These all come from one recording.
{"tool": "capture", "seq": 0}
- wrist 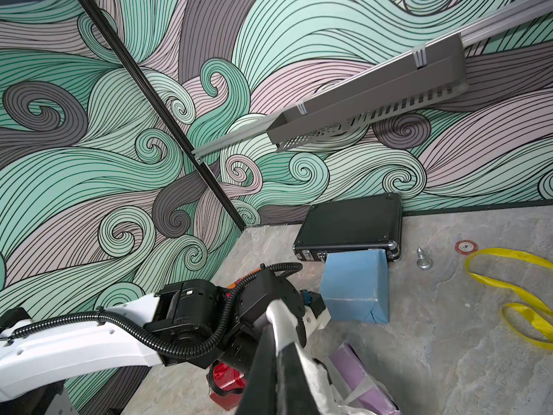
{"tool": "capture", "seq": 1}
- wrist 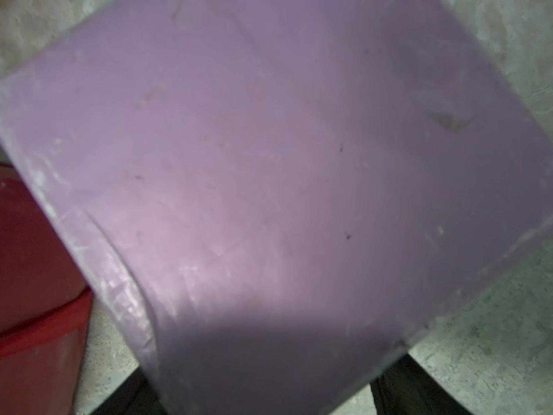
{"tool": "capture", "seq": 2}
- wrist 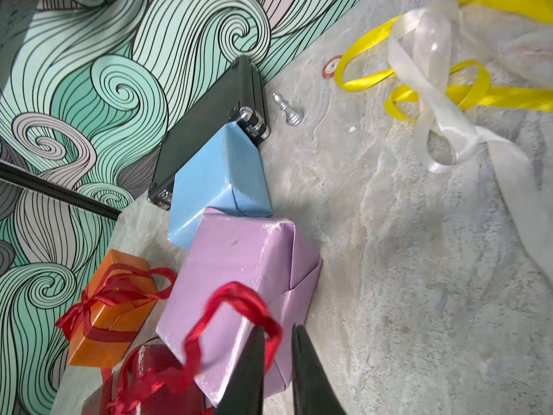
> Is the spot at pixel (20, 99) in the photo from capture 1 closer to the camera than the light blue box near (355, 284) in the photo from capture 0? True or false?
True.
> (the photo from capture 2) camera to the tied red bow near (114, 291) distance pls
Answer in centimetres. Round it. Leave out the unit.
37
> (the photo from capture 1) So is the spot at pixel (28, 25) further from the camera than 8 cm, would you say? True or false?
True.
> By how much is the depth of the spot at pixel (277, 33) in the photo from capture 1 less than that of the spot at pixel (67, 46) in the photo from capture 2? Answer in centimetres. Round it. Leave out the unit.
41
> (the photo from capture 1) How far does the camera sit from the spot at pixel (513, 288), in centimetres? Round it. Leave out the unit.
16
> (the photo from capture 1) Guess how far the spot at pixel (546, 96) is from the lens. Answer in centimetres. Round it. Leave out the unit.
16
